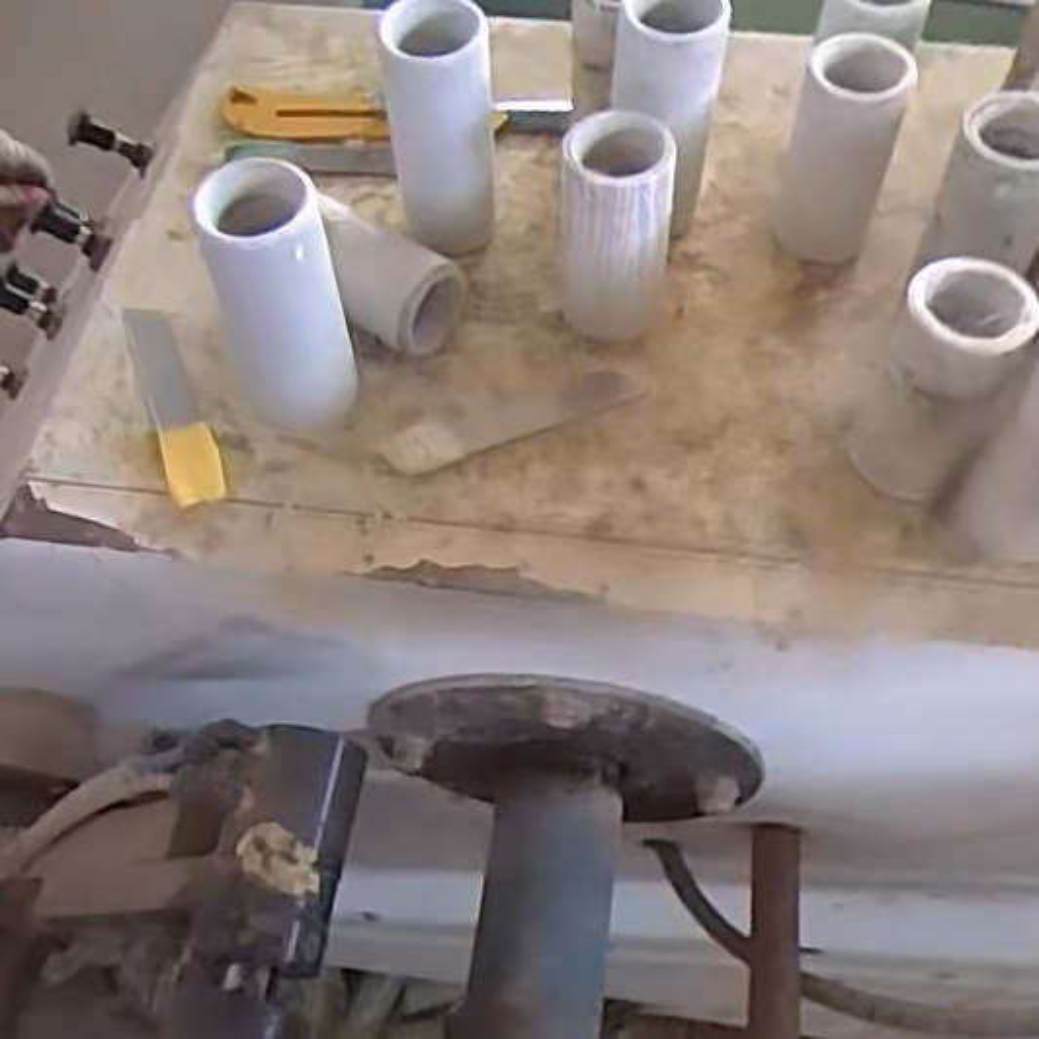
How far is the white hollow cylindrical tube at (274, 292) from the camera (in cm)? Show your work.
Endpoints: (243, 157), (307, 431)
Physical size ≈ 10.2 cm
Size in pixels = sqrt((307 - 243)^2 + (431 - 157)^2) = 281 px
Focal length ≈ 1110 px
Distance = focal length * physical size / size in pixels = 1110 * 10.2 / 281 = 40.3 cm
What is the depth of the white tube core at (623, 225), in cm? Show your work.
Endpoints: (623, 111), (605, 341)
Physical size ≈ 8.9 cm
Size in pixels = sqrt((623 - 605)^2 + (341 - 111)^2) = 231 px
Distance = focal length * physical size / size in pixels = 1110 * 8.9 / 231 = 42.8 cm
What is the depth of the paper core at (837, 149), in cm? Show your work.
Endpoints: (874, 34), (800, 259)
Physical size ≈ 9.5 cm
Size in pixels = sqrt((874 - 800)^2 + (259 - 34)^2) = 237 px
Distance = focal length * physical size / size in pixels = 1110 * 9.5 / 237 = 44.5 cm
